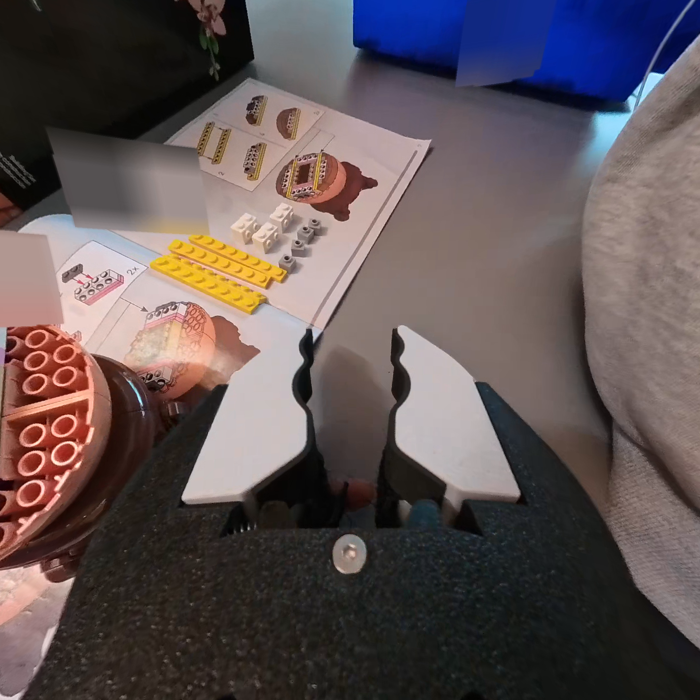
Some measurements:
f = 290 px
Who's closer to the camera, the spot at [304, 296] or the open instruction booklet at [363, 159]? the spot at [304, 296]
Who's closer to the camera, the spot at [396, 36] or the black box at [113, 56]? the black box at [113, 56]
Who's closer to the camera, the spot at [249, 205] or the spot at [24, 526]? the spot at [24, 526]
